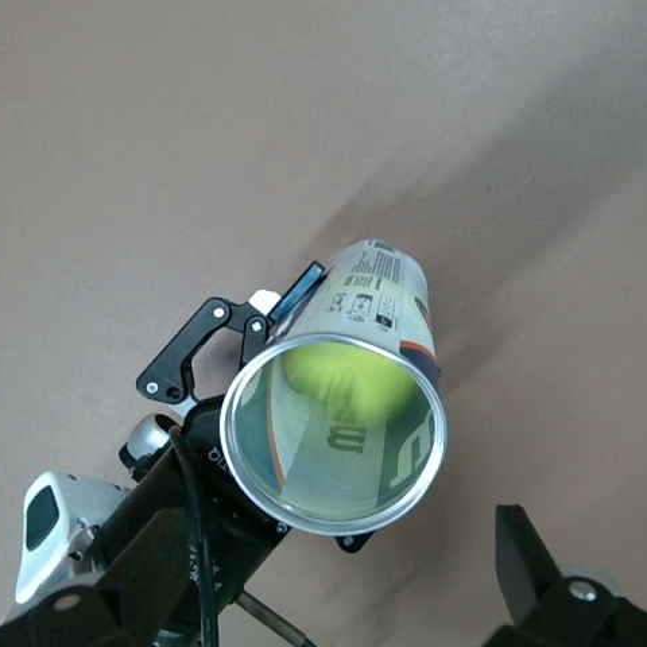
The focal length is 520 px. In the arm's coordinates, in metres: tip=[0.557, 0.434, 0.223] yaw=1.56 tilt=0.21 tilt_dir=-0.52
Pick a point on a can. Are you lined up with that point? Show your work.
Can: pixel (336, 430)
Spot straight below the gripper: (358, 449)
Error right in the picture: about -0.011 m
Error up in the picture: about 0.002 m
Picture right, in the arm's axes = (cos(yaw), sin(yaw)) = (cos(1.56), sin(1.56)) = (0.011, 1.000)
Picture up, in the arm's axes = (-sin(yaw), cos(yaw)) = (-1.000, 0.011)
Move = error right * picture right + error up * picture up = -0.011 * (0.011, 1.000) + 0.002 * (-1.000, 0.011) = (-0.002, -0.011) m
Target = tip + move = (0.557, 0.434) + (-0.002, -0.011) = (0.555, 0.423) m
Distance to move = sqrt((-0.002)^2 + (-0.011)^2) = 0.011 m
Lined up (within 0.02 m)? 0.011 < 0.02, so yes
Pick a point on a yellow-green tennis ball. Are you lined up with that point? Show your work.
Yellow-green tennis ball: pixel (348, 378)
Spot straight below the gripper: (358, 449)
Error right in the picture: about -0.007 m
Error up in the picture: about 0.020 m
Picture right, in the arm's axes = (cos(yaw), sin(yaw)) = (cos(1.56), sin(1.56)) = (0.011, 1.000)
Picture up, in the arm's axes = (-sin(yaw), cos(yaw)) = (-1.000, 0.011)
Move = error right * picture right + error up * picture up = -0.007 * (0.011, 1.000) + 0.020 * (-1.000, 0.011) = (-0.020, -0.007) m
Target = tip + move = (0.557, 0.434) + (-0.020, -0.007) = (0.537, 0.427) m
Distance to move = sqrt((-0.020)^2 + (-0.007)^2) = 0.021 m
Lined up (within 0.02 m)? 0.021 >= 0.02, so no
